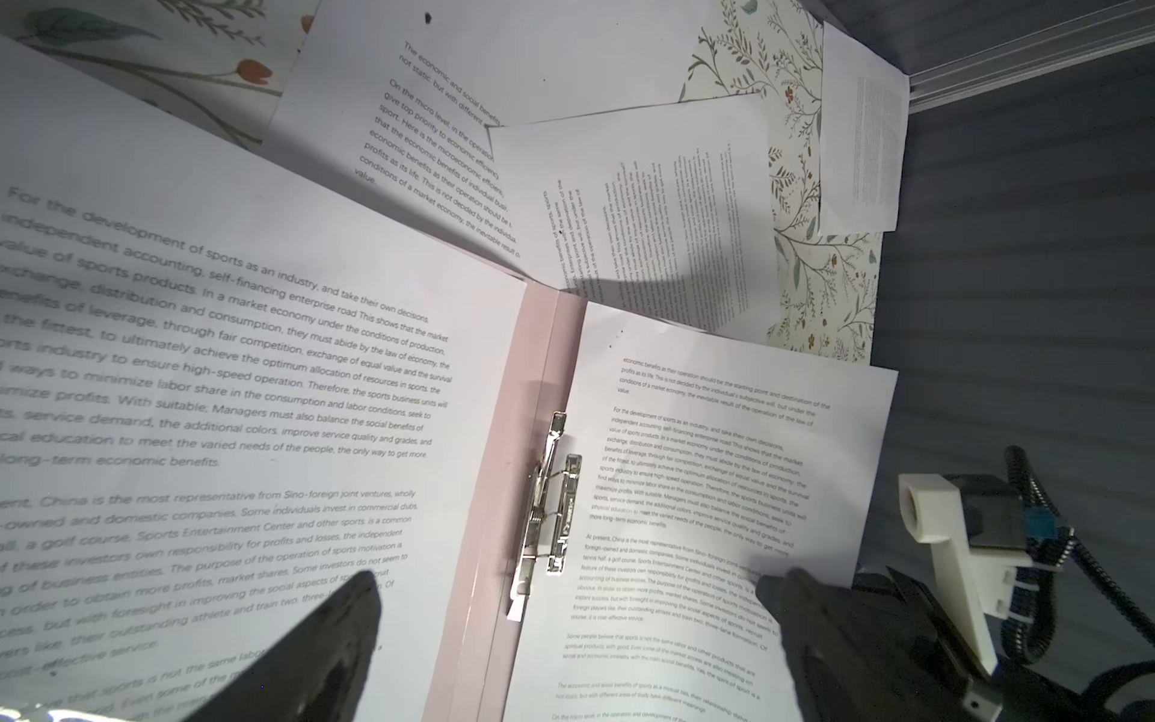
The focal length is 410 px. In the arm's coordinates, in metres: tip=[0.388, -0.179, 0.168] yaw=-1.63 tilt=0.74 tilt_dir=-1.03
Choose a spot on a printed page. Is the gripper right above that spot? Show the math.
Printed page: at (723, 437)
Spot straight below the gripper: (401, 446)
Error right in the picture ~ 0.198 m
Error up in the picture ~ -0.013 m (measured in the arm's xy plane; from this camera angle, the point appears above the landing spot)
Picture right, in the arm's axes = (cos(yaw), sin(yaw)) = (cos(-1.63), sin(-1.63)) = (-0.059, -0.998)
Picture up, in the arm's axes = (-sin(yaw), cos(yaw)) = (0.998, -0.059)
Move = error right * picture right + error up * picture up = 0.198 * (-0.059, -0.998) + (-0.013) * (0.998, -0.059) = (-0.025, -0.197) m
New position = tip + move = (0.388, -0.179) + (-0.025, -0.197) = (0.363, -0.376) m
Distance to move = sqrt((-0.025)**2 + (-0.197)**2) = 0.199 m
Lined up (within 0.02 m)? 0.199 >= 0.02, so no
